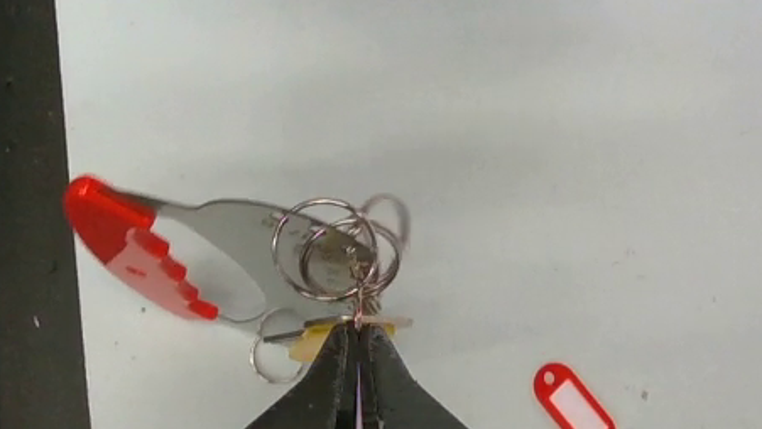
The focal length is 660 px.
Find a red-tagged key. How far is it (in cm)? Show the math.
Pixel: (561, 390)
Opposite edges: (558, 424), (593, 396)
Size in pixels = √((593 − 558)² + (424 − 396)²) = 45 px
Actual size ≈ 2.1 cm
Depth = focal length × actual size ÷ size in pixels = 660 × 2.1 ÷ 45 = 30.8 cm
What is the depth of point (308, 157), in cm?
29.4
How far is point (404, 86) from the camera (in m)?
0.31
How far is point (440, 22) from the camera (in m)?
0.33
